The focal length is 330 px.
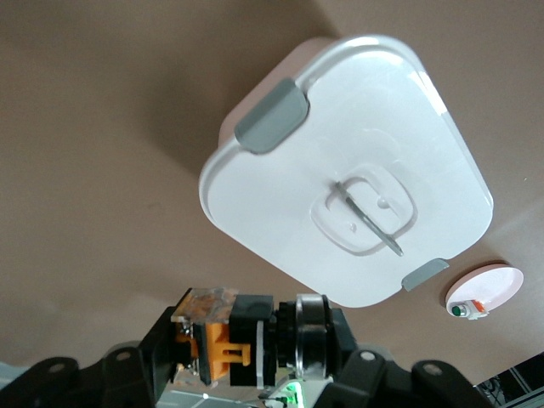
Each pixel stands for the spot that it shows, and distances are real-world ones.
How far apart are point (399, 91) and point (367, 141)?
0.049 meters

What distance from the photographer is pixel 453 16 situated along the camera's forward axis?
389 mm

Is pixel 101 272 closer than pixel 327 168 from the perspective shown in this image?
No

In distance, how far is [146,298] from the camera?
1.990ft

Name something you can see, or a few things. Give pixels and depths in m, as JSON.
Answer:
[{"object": "tiny black-and-orange push-button switch", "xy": [223, 340], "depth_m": 0.130}]

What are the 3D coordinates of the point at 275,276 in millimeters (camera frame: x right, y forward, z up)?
(2, 625, -131)

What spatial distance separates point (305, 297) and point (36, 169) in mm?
433

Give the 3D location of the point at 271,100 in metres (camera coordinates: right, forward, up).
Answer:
(-0.003, 0.266, 0.086)

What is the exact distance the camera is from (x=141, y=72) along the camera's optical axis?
0.373 metres

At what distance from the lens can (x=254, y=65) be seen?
1.271 feet

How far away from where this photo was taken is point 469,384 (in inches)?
3.85

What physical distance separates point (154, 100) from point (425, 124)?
0.302 metres

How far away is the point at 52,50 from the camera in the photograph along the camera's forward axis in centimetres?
34.6

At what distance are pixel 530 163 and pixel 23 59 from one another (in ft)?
2.420

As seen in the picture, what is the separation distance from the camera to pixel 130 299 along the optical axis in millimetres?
601

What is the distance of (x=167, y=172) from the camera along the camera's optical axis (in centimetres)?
45.6

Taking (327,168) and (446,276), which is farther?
(446,276)

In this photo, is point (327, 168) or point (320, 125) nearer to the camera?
point (320, 125)
